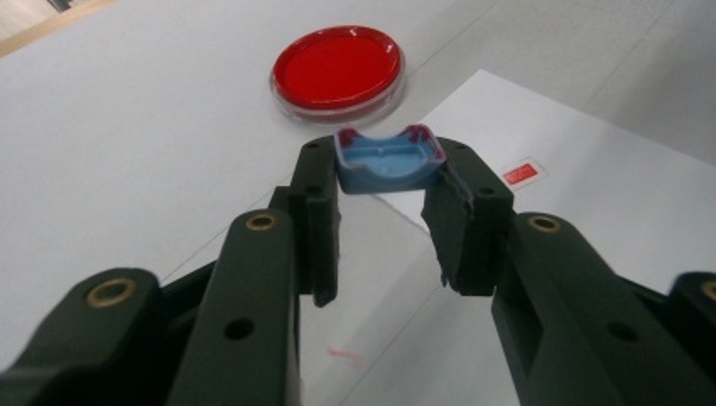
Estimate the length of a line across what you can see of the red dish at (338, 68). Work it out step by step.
Real span ≈ 7.5 cm
Opposite edges: (274, 88), (402, 56)
Apparent span = √((402 - 274)² + (88 - 56)²) = 132 px
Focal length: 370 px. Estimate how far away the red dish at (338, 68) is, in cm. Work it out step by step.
Depth = focal length · real span / apparent span = 370 · 7.5 / 132 = 21.0 cm
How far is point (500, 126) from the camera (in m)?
0.188
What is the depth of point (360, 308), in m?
0.143
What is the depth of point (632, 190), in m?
0.157
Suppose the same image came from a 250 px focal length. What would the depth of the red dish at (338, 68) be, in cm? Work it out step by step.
Depth = focal length · real span / apparent span = 250 · 7.5 / 132 = 14.2 cm
